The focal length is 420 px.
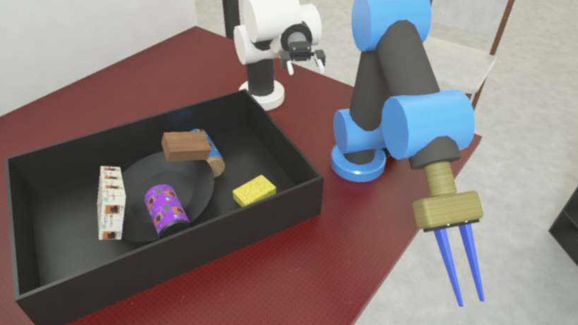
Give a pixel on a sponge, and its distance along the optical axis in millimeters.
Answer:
(253,191), 987 millimeters

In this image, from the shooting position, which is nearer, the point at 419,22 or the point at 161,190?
the point at 419,22

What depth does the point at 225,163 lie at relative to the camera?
1.106 meters

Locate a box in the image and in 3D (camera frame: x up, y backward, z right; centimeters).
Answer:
(110, 203), at (-7.9, -79.9, -34.1)

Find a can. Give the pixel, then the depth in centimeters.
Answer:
(166, 210), 85.4 centimeters

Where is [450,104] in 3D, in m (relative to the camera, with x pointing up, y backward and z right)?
(0.092, -0.678, 0.259)

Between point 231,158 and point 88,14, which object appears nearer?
point 231,158

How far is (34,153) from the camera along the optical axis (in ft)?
3.159

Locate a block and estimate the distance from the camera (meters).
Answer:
(185, 146), 0.975 meters

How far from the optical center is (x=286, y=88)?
4.525 ft

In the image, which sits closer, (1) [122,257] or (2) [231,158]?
(1) [122,257]

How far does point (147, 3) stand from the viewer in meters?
1.502

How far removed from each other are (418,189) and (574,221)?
1.159 metres

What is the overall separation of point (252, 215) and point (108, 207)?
278 mm

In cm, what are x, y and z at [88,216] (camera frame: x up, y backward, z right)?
(-12.5, -96.9, -46.5)

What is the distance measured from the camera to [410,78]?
711 mm

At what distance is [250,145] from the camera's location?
1.159m

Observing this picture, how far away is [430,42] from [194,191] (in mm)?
1809

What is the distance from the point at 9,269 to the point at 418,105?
86.9cm

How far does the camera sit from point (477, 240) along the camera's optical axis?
189.5 centimetres

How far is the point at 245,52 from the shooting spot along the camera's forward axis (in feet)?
3.774
